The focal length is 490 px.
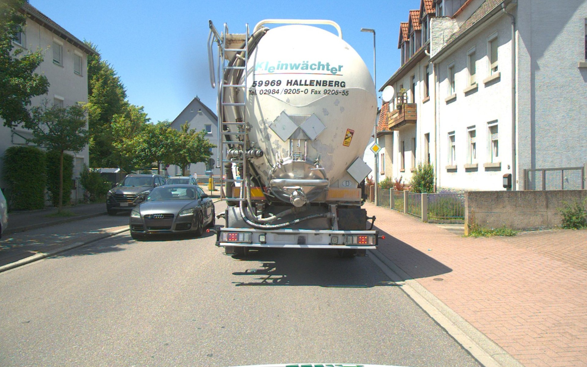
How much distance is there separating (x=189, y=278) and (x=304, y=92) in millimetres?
3187

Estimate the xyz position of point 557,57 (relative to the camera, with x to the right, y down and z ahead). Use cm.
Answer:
(837, -382, 1555)

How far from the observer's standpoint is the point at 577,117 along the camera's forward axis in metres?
15.6

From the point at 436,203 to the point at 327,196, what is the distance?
11.0 meters

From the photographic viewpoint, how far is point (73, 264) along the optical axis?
9.36m

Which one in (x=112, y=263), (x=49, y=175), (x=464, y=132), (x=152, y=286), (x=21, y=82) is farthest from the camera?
(x=49, y=175)

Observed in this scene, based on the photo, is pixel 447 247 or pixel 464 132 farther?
pixel 464 132

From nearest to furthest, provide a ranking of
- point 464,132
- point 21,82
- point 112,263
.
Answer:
point 112,263, point 21,82, point 464,132

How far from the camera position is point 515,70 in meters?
15.7

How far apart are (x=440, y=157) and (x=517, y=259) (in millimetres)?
15813

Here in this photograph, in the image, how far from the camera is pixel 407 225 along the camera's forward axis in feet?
49.1

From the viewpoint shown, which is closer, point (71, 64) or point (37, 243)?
point (37, 243)

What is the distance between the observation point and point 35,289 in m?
7.04

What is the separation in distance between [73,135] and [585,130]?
17271 mm

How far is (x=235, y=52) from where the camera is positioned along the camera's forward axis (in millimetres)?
7293

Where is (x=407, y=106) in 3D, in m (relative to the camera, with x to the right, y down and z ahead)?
(6.45, -4.12, 27.79)

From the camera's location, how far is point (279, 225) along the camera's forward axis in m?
7.52

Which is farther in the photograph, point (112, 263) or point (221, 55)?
point (112, 263)

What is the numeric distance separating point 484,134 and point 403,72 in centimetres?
1219

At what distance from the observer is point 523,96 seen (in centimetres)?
1556

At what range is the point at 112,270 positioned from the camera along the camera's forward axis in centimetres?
839

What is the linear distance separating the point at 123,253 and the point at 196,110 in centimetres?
6591

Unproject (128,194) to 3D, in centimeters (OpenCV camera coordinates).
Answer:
(-663, 43, 1989)
